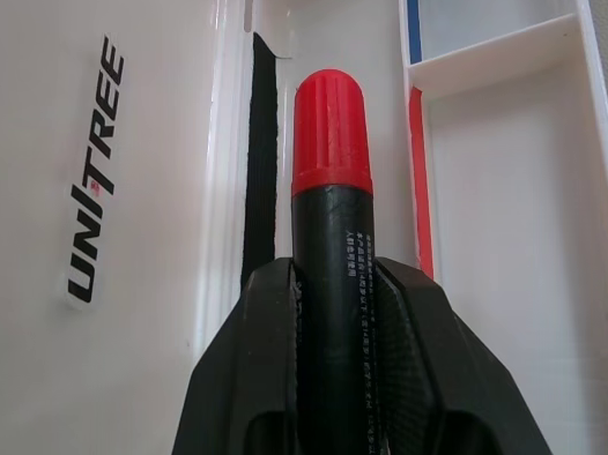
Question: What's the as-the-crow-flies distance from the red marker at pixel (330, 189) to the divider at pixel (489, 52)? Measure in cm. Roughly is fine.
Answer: The segment joining the red marker at pixel (330, 189) and the divider at pixel (489, 52) has a length of 6 centimetres.

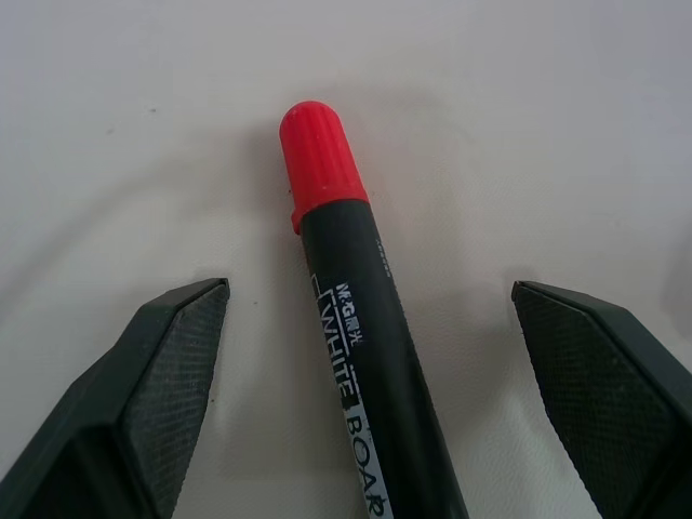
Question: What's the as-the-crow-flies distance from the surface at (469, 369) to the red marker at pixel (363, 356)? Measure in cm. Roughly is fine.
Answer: The segment joining the surface at (469, 369) and the red marker at pixel (363, 356) has a length of 3 centimetres.

